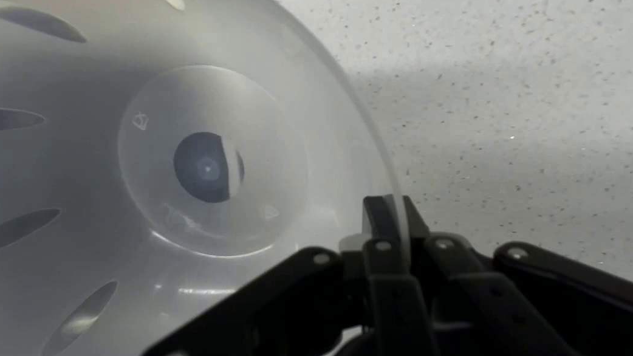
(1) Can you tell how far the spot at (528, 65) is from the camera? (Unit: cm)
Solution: Around 30.8cm
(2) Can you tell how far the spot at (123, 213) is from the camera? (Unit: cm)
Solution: Around 24.6cm
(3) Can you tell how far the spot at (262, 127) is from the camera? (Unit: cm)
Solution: Around 22.6cm
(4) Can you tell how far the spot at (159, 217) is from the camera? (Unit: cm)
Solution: Around 25.2cm
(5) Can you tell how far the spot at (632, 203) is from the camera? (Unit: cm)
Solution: Around 31.9cm
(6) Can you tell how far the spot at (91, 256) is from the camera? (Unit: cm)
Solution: Around 23.3cm
